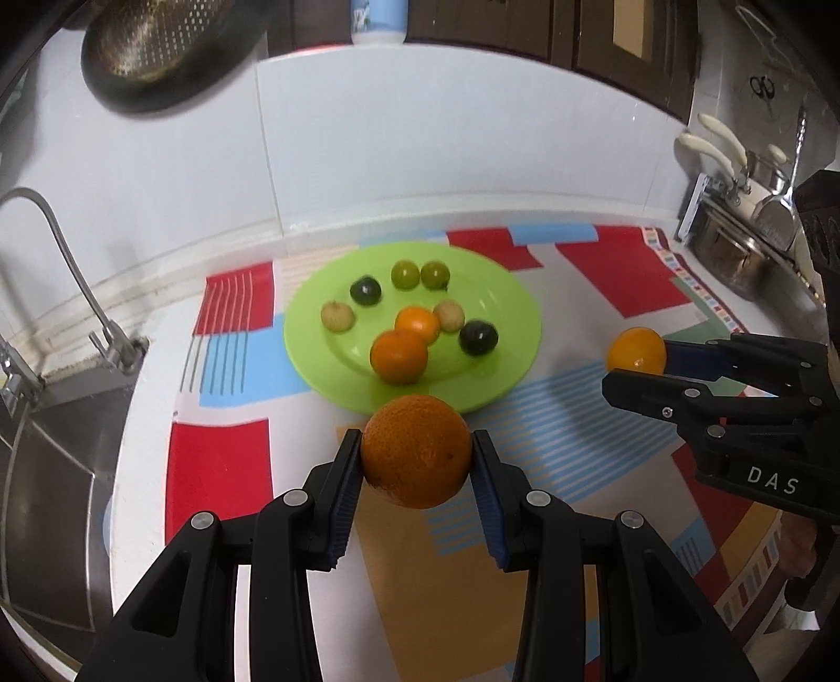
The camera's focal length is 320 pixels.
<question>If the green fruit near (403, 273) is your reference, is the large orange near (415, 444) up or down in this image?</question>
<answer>Down</answer>
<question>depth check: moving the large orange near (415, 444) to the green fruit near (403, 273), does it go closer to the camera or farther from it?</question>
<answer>Farther</answer>
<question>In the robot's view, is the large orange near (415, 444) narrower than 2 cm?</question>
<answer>No</answer>
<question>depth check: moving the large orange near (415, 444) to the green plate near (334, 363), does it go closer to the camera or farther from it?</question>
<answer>Farther</answer>
